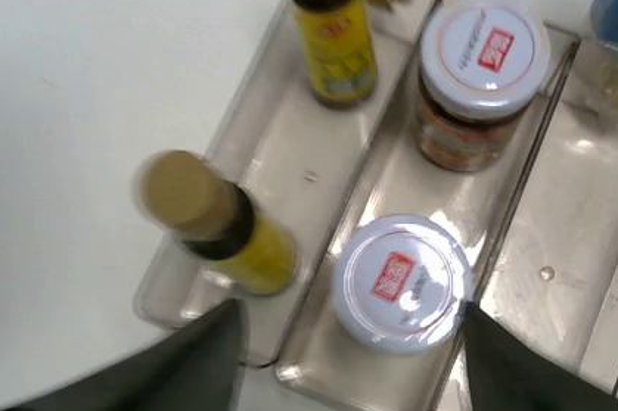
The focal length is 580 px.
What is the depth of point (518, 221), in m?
0.35
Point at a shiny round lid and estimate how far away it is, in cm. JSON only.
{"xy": [401, 279], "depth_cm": 25.0}
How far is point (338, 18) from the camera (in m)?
0.27
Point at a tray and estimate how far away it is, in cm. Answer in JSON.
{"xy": [578, 257], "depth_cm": 34.8}
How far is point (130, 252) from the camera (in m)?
0.36
